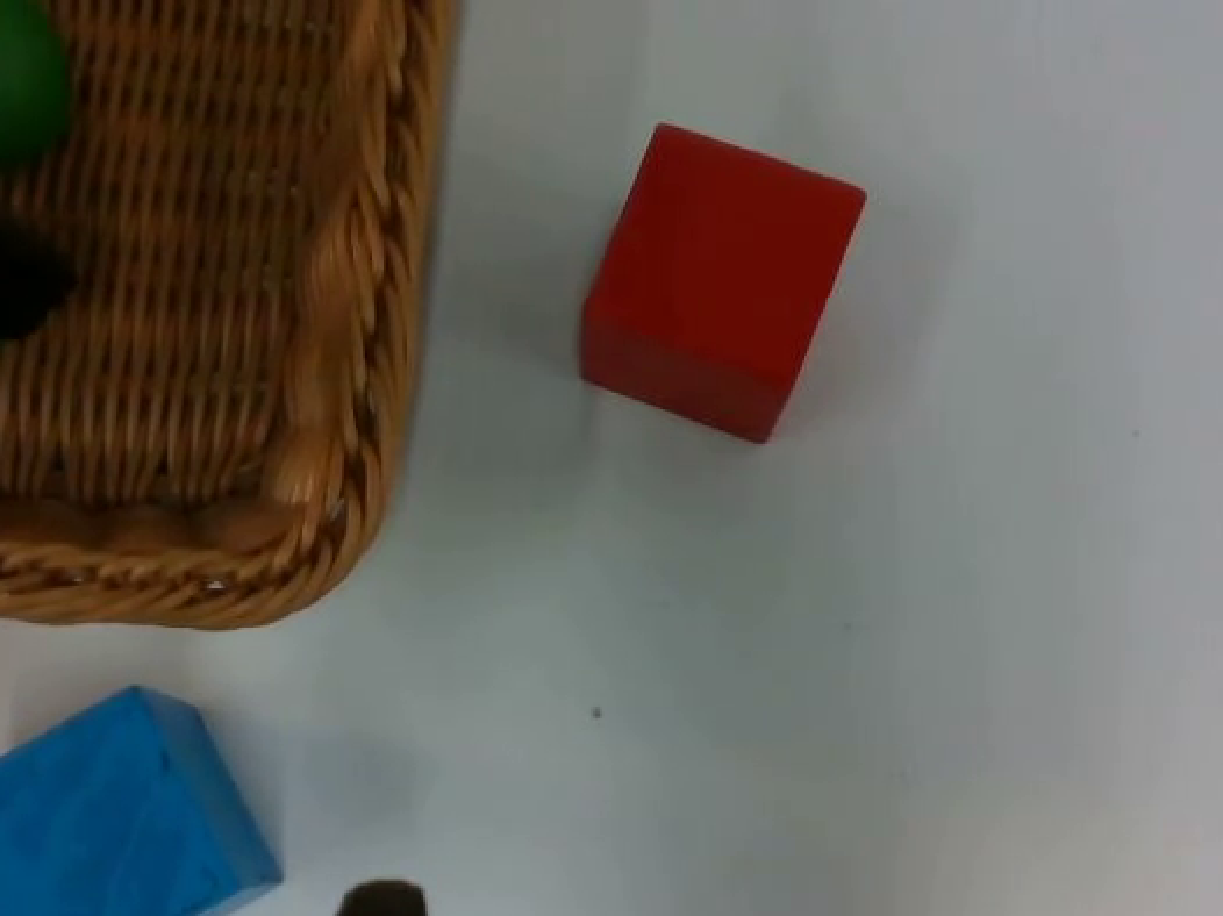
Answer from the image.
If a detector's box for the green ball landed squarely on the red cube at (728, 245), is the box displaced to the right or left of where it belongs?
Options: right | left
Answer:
right
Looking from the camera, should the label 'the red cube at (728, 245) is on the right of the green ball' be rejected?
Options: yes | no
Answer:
no
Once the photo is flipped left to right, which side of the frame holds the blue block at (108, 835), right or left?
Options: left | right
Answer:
right
